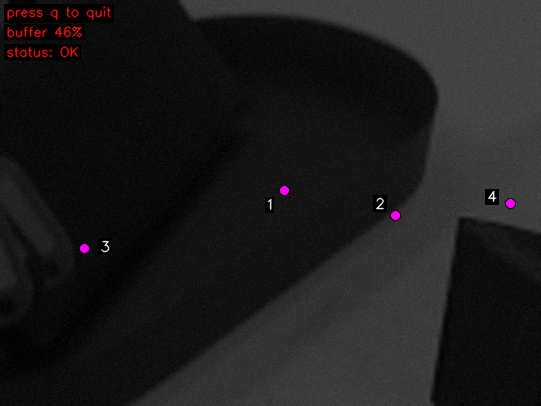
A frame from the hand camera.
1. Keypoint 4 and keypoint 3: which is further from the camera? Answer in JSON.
{"value": "keypoint 4"}
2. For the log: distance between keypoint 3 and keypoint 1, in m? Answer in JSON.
{"value_m": 0.105}
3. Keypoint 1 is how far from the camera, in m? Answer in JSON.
{"value_m": 0.390}
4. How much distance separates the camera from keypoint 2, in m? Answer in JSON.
{"value_m": 0.376}
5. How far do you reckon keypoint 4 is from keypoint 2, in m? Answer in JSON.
{"value_m": 0.047}
